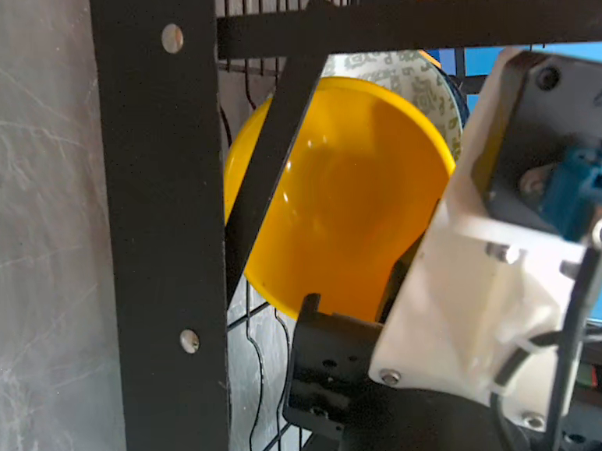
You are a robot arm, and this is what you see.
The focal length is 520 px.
<question>Need depth of the spot at (525, 352) from the camera. Roughly is fine.</question>
<answer>14 centimeters.</answer>
<question>I'd like the distance from the camera to the spot at (113, 294). Roughly is fine.</question>
<answer>23 centimeters.</answer>
<question>Let me know the depth of the spot at (203, 338). Roughly is fine.</question>
<answer>18 centimeters.</answer>
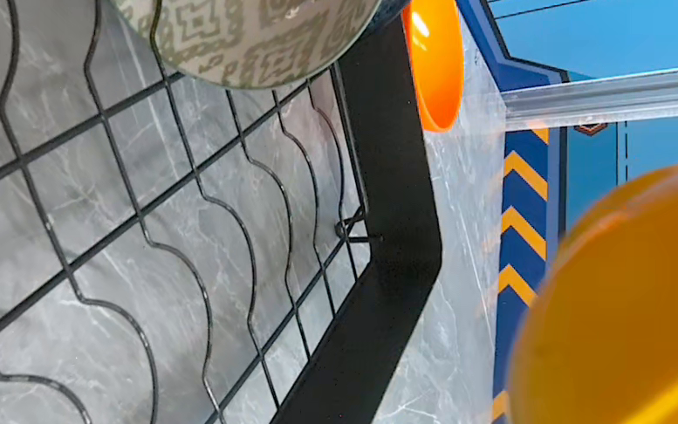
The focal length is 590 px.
<question>Need depth of the spot at (89, 34) from the camera. Roughly is fine.</question>
<answer>22 centimeters.</answer>
<question>I'd like the distance from the camera to the spot at (19, 369). Roughly is fine.</question>
<answer>20 centimeters.</answer>
<question>Let me know the depth of the spot at (427, 398). Roughly is fine.</question>
<answer>55 centimeters.</answer>
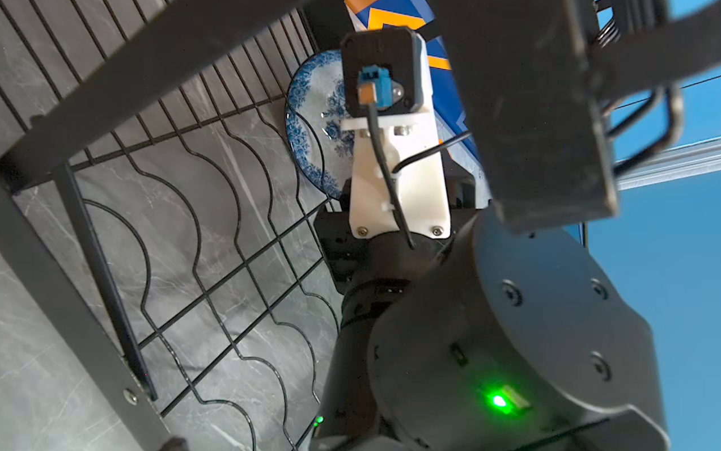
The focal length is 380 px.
<question>Need depth of the spot at (707, 262) from the camera. Roughly is fine.</question>
<answer>67 centimeters.</answer>
<question>I'd like the distance from the camera to the spot at (308, 155). Roughly is fine.</question>
<answer>35 centimeters.</answer>
<question>Let me know the depth of the spot at (266, 354). Roughly is fine.</question>
<answer>30 centimeters.</answer>
